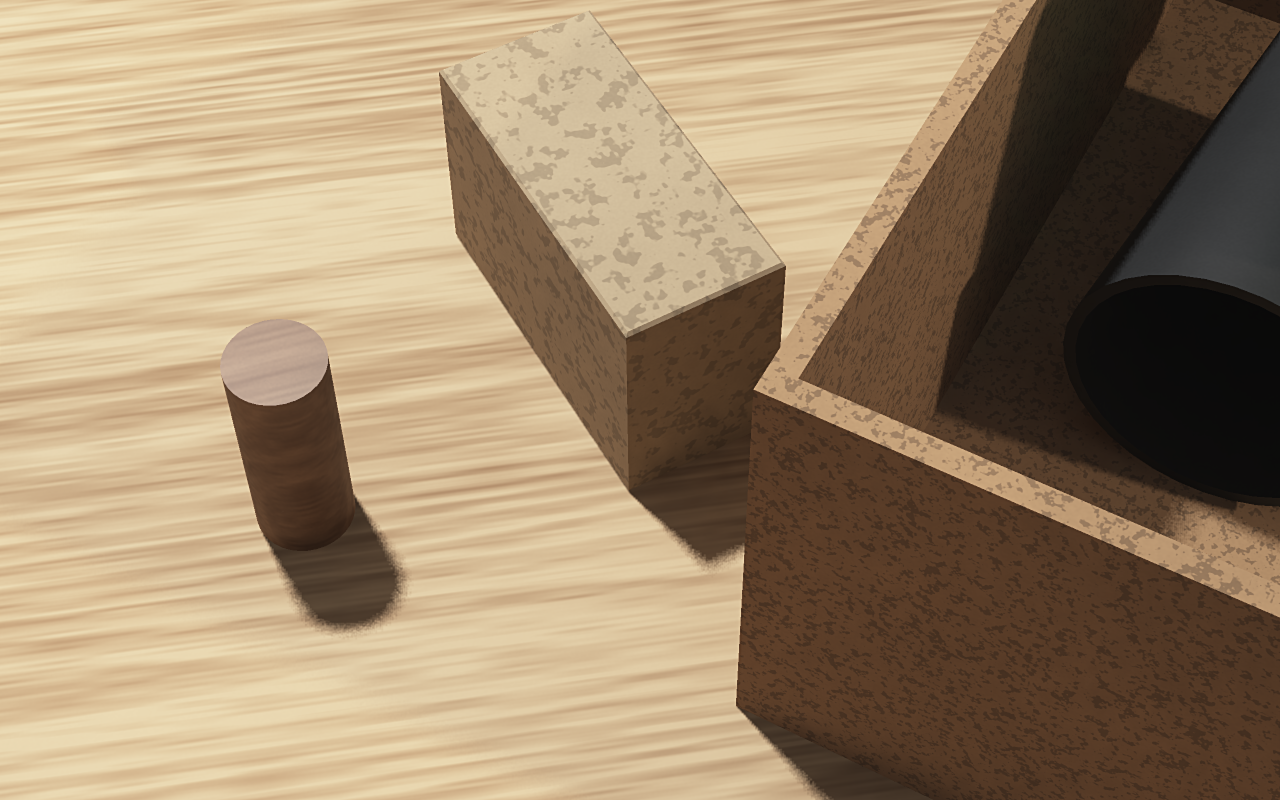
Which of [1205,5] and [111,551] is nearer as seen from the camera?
[111,551]

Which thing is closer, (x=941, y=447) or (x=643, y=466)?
(x=941, y=447)

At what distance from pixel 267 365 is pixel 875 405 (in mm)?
131

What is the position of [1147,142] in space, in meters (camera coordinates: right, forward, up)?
(0.132, 0.630, 0.067)

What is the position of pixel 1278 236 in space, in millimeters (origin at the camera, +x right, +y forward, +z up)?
(137, 519, 35)

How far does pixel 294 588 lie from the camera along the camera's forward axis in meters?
0.556

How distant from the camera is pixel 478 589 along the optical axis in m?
0.556

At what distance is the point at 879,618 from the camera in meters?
0.479

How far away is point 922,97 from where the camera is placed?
64.4 centimetres

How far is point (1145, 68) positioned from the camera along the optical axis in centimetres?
64.6

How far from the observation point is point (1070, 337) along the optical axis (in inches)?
21.60

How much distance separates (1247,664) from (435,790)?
7.29 inches

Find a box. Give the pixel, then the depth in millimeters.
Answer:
(611, 245), 536 millimeters

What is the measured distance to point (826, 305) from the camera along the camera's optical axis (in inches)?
17.78

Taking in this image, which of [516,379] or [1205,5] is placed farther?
[1205,5]

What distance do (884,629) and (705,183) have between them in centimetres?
12.0

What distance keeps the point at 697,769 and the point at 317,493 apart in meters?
0.105

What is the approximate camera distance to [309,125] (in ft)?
2.098
